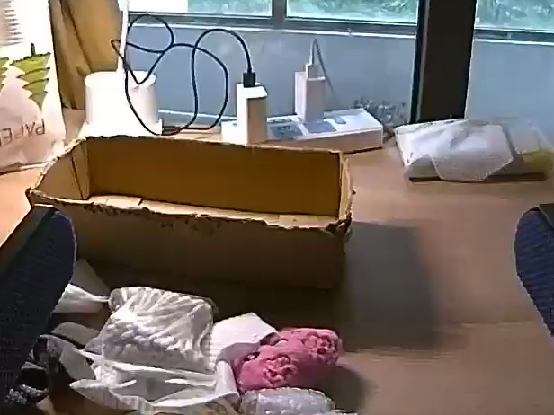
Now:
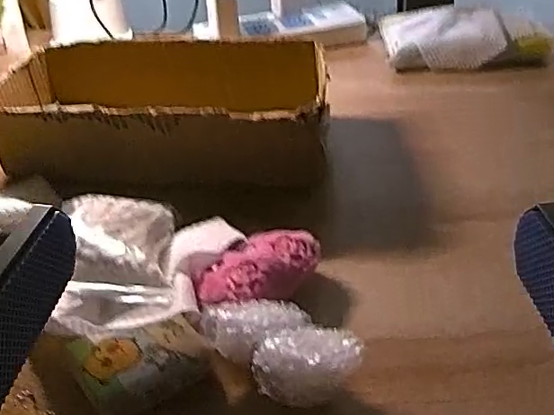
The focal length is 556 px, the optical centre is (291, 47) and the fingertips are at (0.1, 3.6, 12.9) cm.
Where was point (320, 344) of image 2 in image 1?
out of view
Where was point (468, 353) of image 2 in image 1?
out of view
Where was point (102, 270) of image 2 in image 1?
[154, 355]
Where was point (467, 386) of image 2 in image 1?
out of view
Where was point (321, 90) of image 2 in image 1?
[346, 203]
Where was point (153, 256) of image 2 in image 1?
[197, 344]
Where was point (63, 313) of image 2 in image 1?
[116, 388]
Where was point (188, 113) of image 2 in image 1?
[228, 218]
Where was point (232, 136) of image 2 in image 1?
[266, 241]
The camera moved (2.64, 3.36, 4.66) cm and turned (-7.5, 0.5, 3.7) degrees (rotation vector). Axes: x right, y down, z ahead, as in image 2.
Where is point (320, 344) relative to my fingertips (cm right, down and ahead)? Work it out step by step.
In image 1: out of view, so can't triangulate
Depth by eye ≈ 21.8 cm
Right of the camera ≈ 1.3 cm
Down from the camera ≈ 13.1 cm
Offset = (right, down, depth) − fingertips = (1.3, 13.1, 21.8) − (0.1, 3.6, 12.9) = (1.2, 9.5, 8.9) cm
Between the fingers? no
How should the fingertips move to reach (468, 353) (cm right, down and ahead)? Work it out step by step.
In image 1: out of view, so can't triangulate
Depth by eye ≈ 24.5 cm
Right of the camera ≈ 9.1 cm
Down from the camera ≈ 15.9 cm
Offset = (right, down, depth) − fingertips = (9.1, 15.9, 24.5) − (0.1, 3.6, 12.9) = (9.0, 12.3, 11.6) cm
Between the fingers? no
